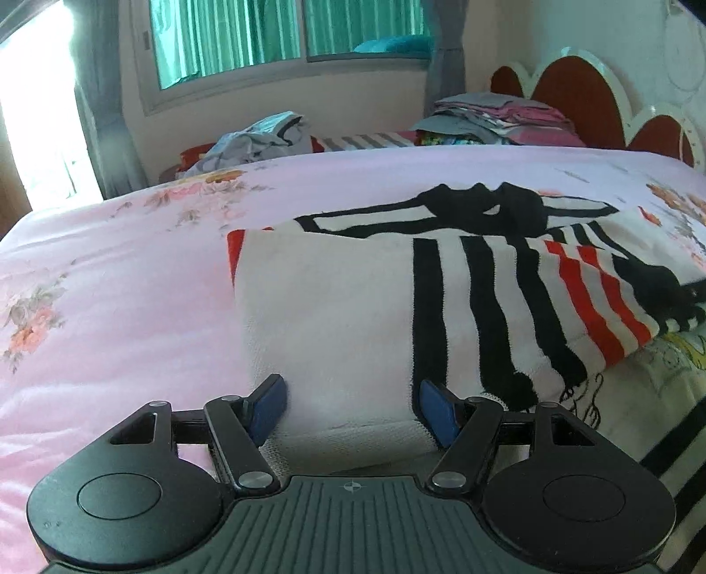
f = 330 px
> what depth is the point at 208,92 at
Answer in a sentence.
The point at 208,92 appears at a camera distance of 130.4 centimetres.
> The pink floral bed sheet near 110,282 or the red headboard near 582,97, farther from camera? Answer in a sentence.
Out of the pink floral bed sheet near 110,282 and the red headboard near 582,97, the one further from the camera is the red headboard.
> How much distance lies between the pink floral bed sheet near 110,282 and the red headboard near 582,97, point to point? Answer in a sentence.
The distance of the pink floral bed sheet near 110,282 from the red headboard near 582,97 is about 180.9 centimetres.
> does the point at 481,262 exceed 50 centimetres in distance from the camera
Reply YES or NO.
NO
